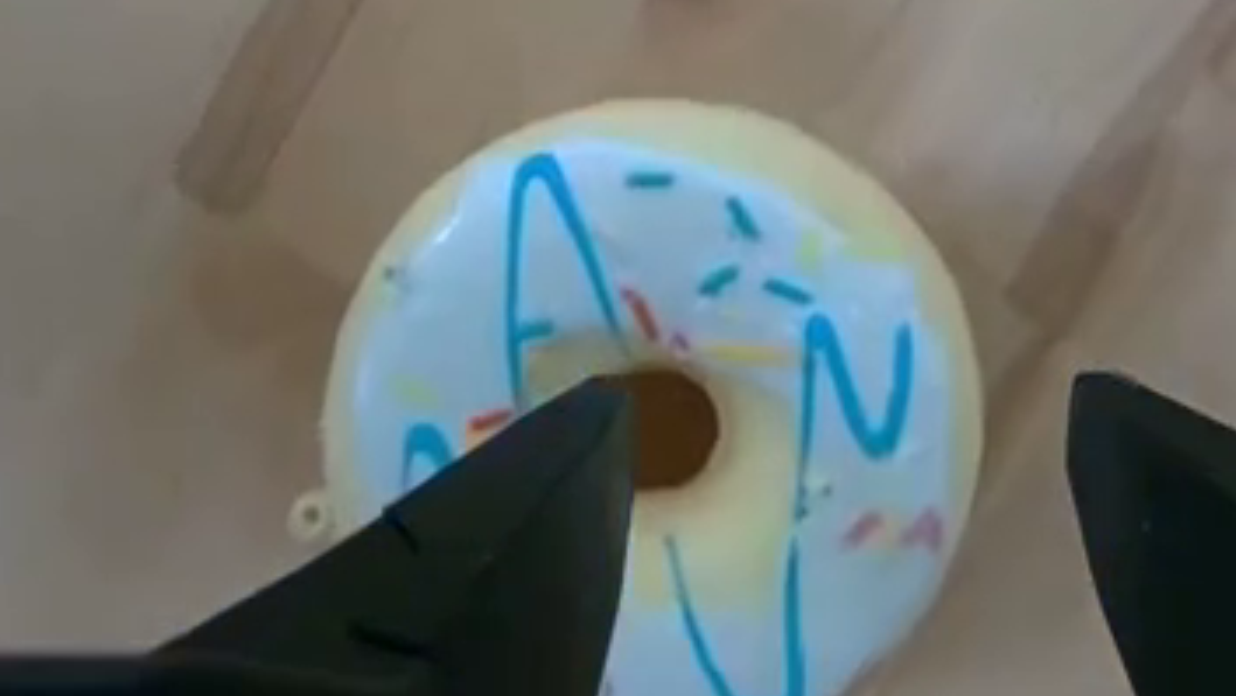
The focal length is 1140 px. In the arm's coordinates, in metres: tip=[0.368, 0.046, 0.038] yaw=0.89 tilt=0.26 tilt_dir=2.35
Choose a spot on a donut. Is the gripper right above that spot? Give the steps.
Donut: at (656, 246)
Going straight down, the gripper lands at: (838, 363)
Gap right in the image ≈ -0.021 m
Gap up in the image ≈ 0.014 m
Image right, in the arm's axes = (cos(yaw), sin(yaw)) = (cos(0.89), sin(0.89)) = (0.629, 0.777)
Image up, in the arm's axes = (-sin(yaw), cos(yaw)) = (-0.777, 0.629)
Move = gap right × image right + gap up × image up = -0.021 × (0.629, 0.777) + 0.014 × (-0.777, 0.629) = (-0.024, -0.008) m
New position = tip + move = (0.368, 0.046) + (-0.024, -0.008) = (0.344, 0.038) m
Length of the move = √((-0.024)² + (-0.008)²) = 0.025 m
Lined up (within 0.02 m)? 0.025 ≥ 0.02, so no
